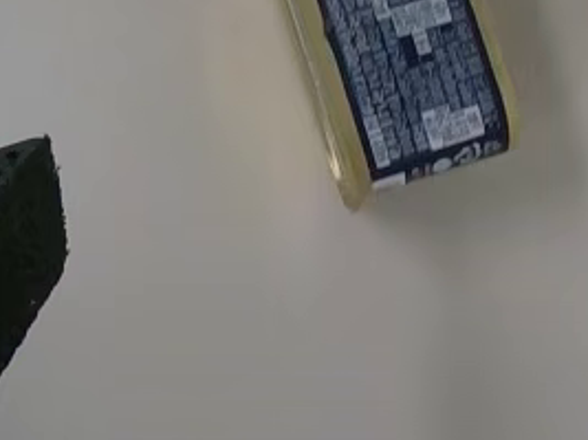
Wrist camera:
Q1. How much further away from here is the spot at (562,192) than the spot at (346,78)?
A1. 5.1 centimeters

Q2. Quick one: the spot at (492,170) or the spot at (333,40), which is farther out from the camera?
A2. The spot at (492,170)

Q3. i need the depth for the spot at (71,166)
A3. 28.8 centimeters

Q4. I want to know how far the spot at (223,335) is from the camera.
A4. 28.8 centimeters

Q5. Report the depth value at the spot at (223,199).
A5. 28.5 centimeters

